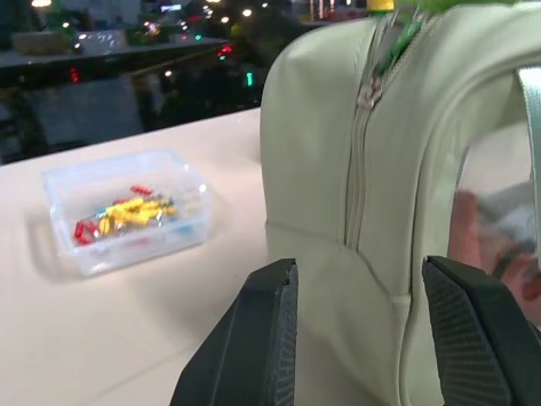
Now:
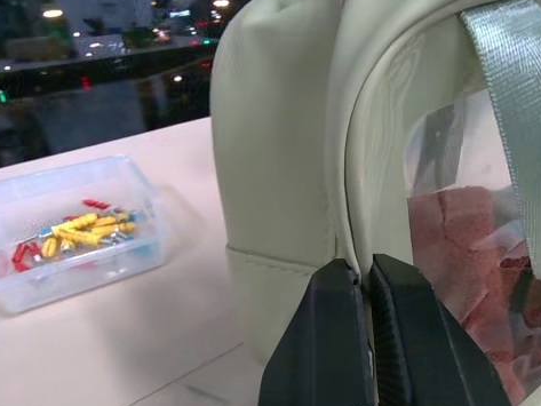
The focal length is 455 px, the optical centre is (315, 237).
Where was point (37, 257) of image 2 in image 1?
[95, 233]
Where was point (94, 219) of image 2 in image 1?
[141, 202]
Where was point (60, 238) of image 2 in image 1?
[113, 218]
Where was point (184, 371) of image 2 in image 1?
hidden
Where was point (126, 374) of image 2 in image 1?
[194, 322]
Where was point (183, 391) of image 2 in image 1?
hidden
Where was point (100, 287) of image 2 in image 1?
[153, 259]
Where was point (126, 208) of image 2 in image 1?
[166, 194]
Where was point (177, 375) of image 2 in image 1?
hidden
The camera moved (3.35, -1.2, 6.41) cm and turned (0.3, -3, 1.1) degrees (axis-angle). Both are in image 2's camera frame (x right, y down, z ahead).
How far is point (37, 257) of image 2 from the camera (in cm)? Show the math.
Match in image 1: (95, 233)
Lens distortion: small
Corrected for the turn = (95, 233) rotated by (-0.3, 3, -1.1) degrees = (124, 239)
Disparity in x = 124 - 37 = 87 px
Pixels from centre = 124 - 315 = -191 px
Depth = (focal length * move right - pixels from centre * move ahead) / disparity = (455 * 3.35 - (-191) * 6.41) / 87 = (1524.25 - (-1224.31)) / 87 = 2748.56 / 87 = 31.6 cm
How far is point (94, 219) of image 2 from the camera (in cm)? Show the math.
Match in image 1: (141, 202)
Lens distortion: small
Corrected for the turn = (141, 202) rotated by (-0.3, 3, -1.1) degrees = (167, 208)
Disparity in x = 167 - 94 = 73 px
Pixels from centre = 167 - 315 = -148 px
Depth = (focal length * move right - pixels from centre * move ahead) / disparity = (455 * 3.35 - (-148) * 6.41) / 73 = (1524.25 - (-948.68)) / 73 = 2472.93 / 73 = 33.9 cm
